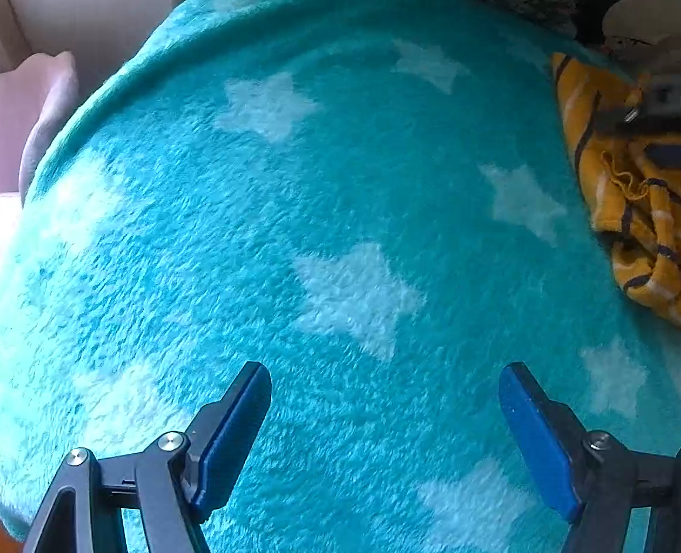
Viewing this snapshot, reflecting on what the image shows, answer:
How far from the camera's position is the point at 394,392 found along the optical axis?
142 mm

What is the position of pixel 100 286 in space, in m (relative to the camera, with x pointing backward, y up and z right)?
(-0.138, -0.005, -0.110)

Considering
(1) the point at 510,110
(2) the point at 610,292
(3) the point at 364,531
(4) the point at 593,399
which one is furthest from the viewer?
(1) the point at 510,110

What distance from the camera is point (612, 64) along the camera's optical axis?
25.8 cm

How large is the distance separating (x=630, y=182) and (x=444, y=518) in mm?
211

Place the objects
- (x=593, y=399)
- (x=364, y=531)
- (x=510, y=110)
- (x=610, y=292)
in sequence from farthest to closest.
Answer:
1. (x=510, y=110)
2. (x=610, y=292)
3. (x=593, y=399)
4. (x=364, y=531)

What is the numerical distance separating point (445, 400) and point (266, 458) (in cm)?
7.8

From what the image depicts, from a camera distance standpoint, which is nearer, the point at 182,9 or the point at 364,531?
the point at 364,531

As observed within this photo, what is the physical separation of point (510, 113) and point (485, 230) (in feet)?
0.325

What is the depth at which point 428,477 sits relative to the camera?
0.131 meters

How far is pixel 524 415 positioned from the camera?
88 millimetres

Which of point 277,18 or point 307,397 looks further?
point 277,18

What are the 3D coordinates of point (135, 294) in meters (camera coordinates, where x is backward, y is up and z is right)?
(-0.140, -0.008, -0.090)

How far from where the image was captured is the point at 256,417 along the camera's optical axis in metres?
0.102

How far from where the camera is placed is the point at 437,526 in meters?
0.123

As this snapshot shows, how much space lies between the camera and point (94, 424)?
0.392ft

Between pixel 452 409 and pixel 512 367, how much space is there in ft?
0.153

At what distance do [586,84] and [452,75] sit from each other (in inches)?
4.25

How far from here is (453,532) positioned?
0.123 m

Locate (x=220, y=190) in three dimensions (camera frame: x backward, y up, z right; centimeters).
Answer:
(-16.0, 4.0, -5.7)

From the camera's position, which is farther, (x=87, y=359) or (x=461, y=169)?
(x=461, y=169)

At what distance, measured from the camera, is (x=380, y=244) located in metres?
0.162

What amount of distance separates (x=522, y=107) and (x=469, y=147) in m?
0.071
